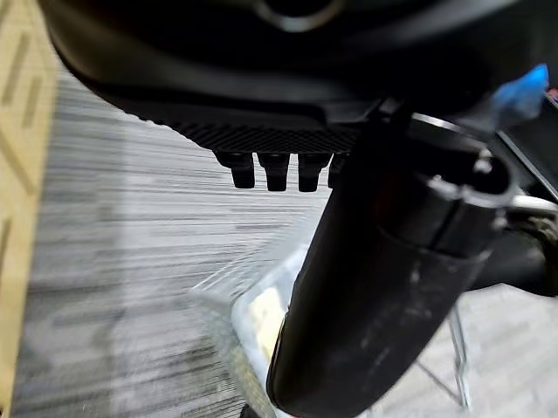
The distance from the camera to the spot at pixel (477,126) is 2.0 inches.
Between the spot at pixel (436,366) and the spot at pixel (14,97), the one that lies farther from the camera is the spot at pixel (436,366).
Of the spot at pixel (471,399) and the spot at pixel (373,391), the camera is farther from the spot at pixel (471,399).
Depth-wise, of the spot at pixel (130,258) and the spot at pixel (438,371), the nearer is the spot at pixel (130,258).
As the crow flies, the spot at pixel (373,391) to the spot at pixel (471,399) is 44.0 inches.
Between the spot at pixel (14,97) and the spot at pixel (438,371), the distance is 52.5 inches.
